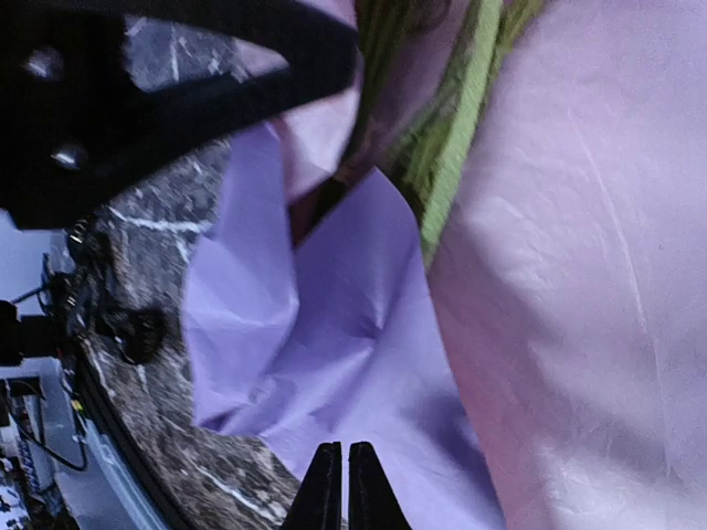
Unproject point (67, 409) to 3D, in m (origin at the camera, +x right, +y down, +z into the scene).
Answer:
(-0.418, 0.218, 0.440)

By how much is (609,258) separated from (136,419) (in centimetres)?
36.1

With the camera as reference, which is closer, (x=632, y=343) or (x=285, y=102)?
(x=285, y=102)

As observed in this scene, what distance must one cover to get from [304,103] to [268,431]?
0.157 metres

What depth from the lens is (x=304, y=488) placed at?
0.229 feet

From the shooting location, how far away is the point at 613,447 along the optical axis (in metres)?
0.096

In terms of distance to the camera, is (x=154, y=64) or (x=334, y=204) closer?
(x=334, y=204)

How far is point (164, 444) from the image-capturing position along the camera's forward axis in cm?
25.9

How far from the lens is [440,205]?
4.80 inches

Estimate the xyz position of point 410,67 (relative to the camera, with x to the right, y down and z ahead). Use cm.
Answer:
(2.9, -8.5, 14.6)

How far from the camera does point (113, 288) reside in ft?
1.036

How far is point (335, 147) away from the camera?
9.9 cm

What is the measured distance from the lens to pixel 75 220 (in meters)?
0.072

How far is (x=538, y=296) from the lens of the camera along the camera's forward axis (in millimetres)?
116

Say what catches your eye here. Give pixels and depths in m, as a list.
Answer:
- green stems (463, 123): 0.114 m

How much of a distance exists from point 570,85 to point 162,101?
13.1cm

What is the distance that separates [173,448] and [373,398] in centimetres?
19.8

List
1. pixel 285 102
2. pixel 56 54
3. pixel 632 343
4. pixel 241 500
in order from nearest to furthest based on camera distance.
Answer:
pixel 56 54 < pixel 285 102 < pixel 632 343 < pixel 241 500
